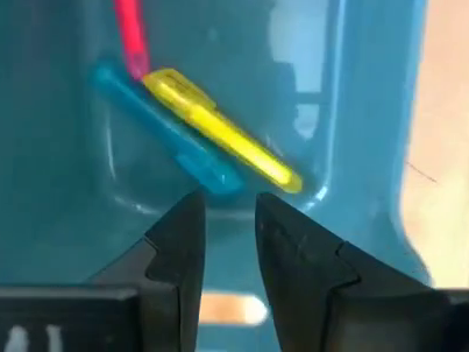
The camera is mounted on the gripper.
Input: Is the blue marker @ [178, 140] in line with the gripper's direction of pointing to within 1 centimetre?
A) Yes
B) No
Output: B) No
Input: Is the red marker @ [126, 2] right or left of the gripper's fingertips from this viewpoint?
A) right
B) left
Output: B) left
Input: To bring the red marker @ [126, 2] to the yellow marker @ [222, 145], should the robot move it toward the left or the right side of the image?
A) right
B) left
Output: A) right
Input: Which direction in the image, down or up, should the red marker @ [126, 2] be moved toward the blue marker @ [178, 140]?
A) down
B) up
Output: A) down
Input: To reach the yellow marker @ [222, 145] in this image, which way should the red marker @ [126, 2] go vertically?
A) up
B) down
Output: B) down
